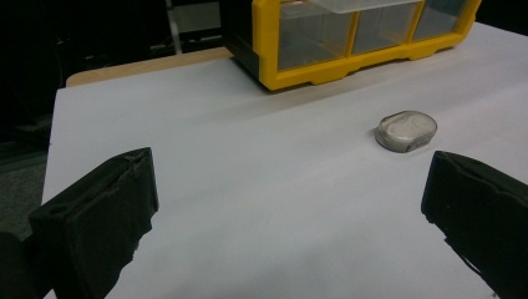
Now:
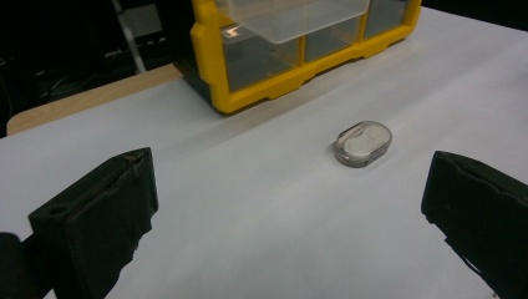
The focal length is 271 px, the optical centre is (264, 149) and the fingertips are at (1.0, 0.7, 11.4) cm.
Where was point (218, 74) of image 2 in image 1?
[270, 47]
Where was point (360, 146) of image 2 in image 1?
[403, 131]
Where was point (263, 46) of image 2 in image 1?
[311, 37]
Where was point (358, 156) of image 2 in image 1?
[400, 139]
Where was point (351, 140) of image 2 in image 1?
[395, 124]
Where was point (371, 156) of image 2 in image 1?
[414, 142]
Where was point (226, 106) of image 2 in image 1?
[271, 82]
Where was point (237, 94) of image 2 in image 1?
[283, 73]
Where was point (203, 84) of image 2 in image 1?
[253, 57]
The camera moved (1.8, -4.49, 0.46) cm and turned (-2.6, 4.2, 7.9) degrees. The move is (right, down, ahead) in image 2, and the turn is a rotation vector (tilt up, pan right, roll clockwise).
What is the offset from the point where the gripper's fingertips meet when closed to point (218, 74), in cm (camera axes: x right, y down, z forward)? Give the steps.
Same point in image 1: (270, 47)
Lens distortion: small
Without the rotation = (270, 47) rotated by (2.6, -4.2, -7.9) degrees = (235, 34)
Parallax in y = 34 - 74 = -40 px
Pixels from centre = 34 - 149 = -115 px
Depth = (focal length * move down - pixels from centre * move ahead) / parallax = (271 * (-4.49) - (-115) * 0.46) / (-40) = (-1216.79 - (-52.9)) / (-40) = -1163.89 / (-40) = 29.1 cm
Right of the camera = (x - centre x) * depth / focal length = (218 - 264) * 29.1 / 271 = -4.9 cm
Down from the camera = (y - centre y) * depth / focal length = (74 - 149) * 29.1 / 271 = -8.1 cm
Offset = (right, down, depth) - fingertips = (-4.9, -8.1, 29.1) - (1.0, 0.7, 11.4) = (-5.9, -8.8, 17.7) cm
If I closed now, would that point be between the fingertips? no
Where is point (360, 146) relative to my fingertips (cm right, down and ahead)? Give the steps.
Same point in image 1: (403, 131)
Lens distortion: small
Without the rotation = (403, 131) rotated by (2.6, -4.2, -7.9) degrees = (375, 102)
Parallax in y = 102 - 146 = -44 px
Pixels from centre = 102 - 149 = -47 px
Depth = (focal length * move down - pixels from centre * move ahead) / parallax = (271 * (-4.49) - (-47) * 0.46) / (-44) = (-1216.79 - (-21.62)) / (-44) = -1195.17 / (-44) = 27.2 cm
Right of the camera = (x - centre x) * depth / focal length = (360 - 264) * 27.2 / 271 = 9.6 cm
Down from the camera = (y - centre y) * depth / focal length = (146 - 149) * 27.2 / 271 = -0.3 cm
Offset = (right, down, depth) - fingertips = (9.6, -0.3, 27.2) - (1.0, 0.7, 11.4) = (8.6, -1.0, 15.8) cm
If I closed now, would that point be between the fingertips? no
